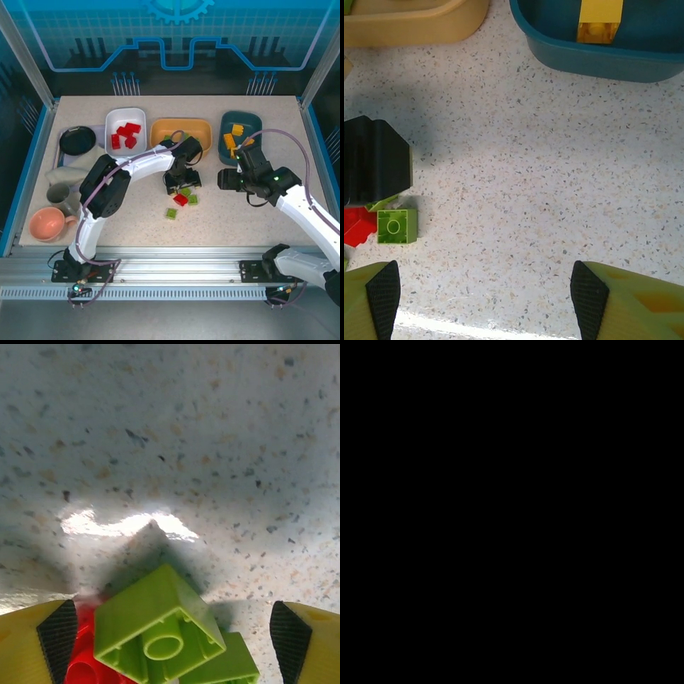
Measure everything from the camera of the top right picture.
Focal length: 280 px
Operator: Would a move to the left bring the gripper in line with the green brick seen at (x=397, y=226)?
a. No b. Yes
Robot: b
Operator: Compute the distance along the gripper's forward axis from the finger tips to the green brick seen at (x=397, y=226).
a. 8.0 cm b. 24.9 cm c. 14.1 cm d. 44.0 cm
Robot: c
